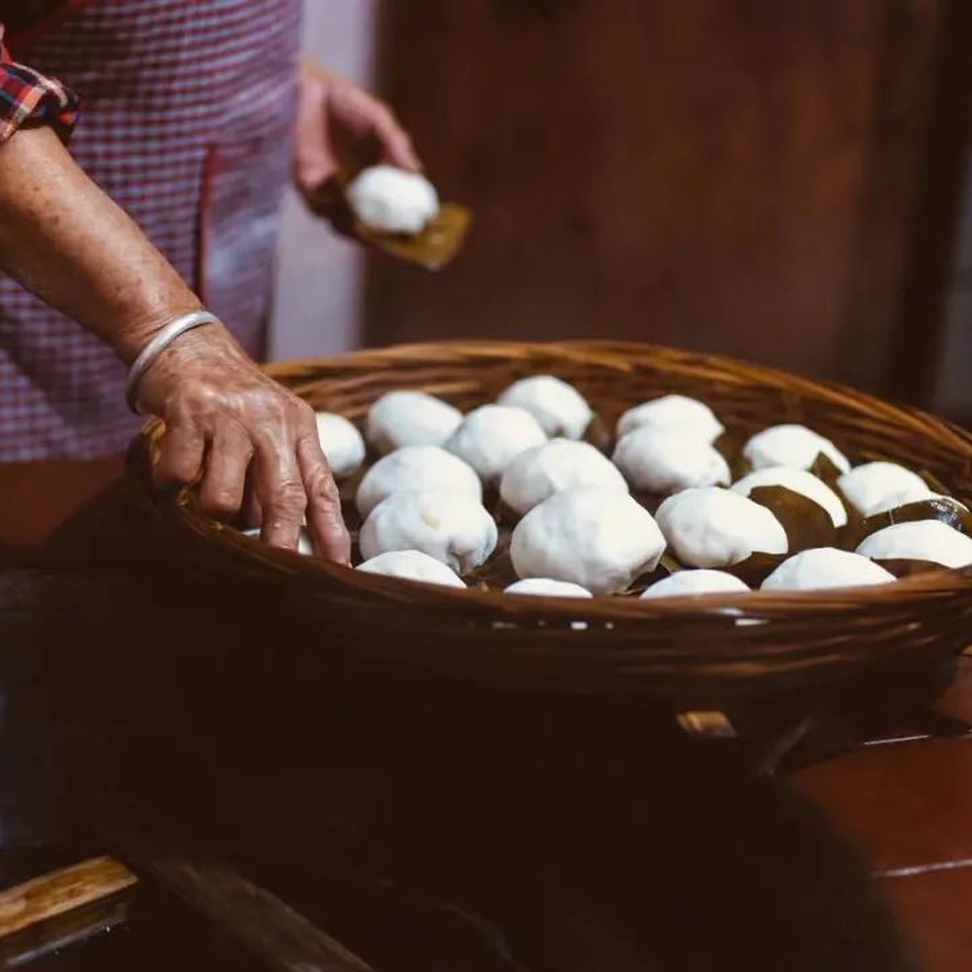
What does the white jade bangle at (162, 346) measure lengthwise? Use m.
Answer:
about 0.064 metres
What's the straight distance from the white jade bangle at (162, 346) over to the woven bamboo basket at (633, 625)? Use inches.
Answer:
about 13.5 inches
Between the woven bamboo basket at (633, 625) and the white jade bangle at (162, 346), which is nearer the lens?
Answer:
the woven bamboo basket
